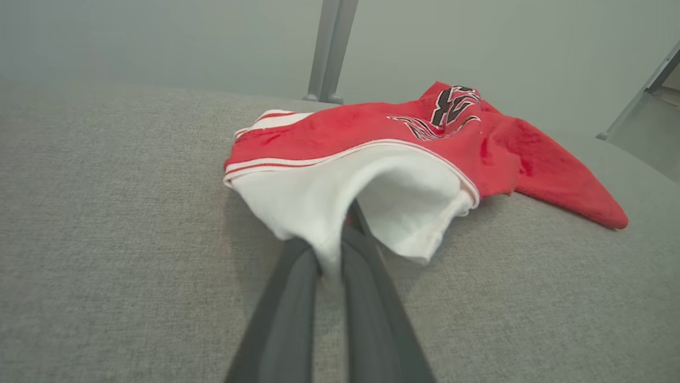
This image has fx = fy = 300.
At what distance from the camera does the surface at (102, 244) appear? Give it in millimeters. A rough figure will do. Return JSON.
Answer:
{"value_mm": 159}
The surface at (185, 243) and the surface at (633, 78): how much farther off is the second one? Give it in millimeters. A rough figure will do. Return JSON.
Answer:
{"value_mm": 675}
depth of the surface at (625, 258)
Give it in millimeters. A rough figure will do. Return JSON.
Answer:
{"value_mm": 263}
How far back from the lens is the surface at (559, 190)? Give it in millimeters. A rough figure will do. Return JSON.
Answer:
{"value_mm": 291}
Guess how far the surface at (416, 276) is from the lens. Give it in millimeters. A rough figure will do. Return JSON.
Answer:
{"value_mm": 194}
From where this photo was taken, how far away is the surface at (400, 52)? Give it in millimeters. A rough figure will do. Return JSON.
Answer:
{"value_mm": 666}
